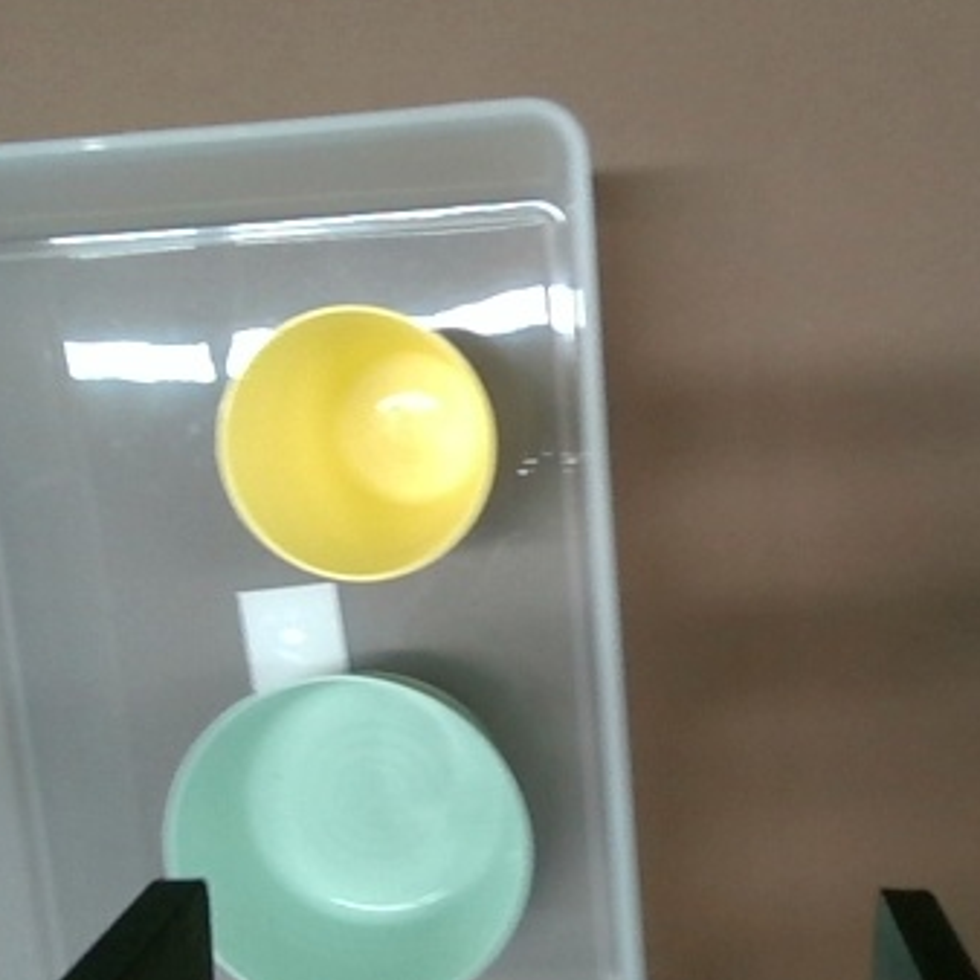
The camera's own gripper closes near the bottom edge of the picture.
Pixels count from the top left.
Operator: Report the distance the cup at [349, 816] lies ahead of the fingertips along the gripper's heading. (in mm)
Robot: Roughly 245 millimetres.
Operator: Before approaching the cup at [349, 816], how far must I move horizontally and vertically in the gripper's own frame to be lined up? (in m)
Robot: Left by 0.089 metres and down by 0.067 metres.
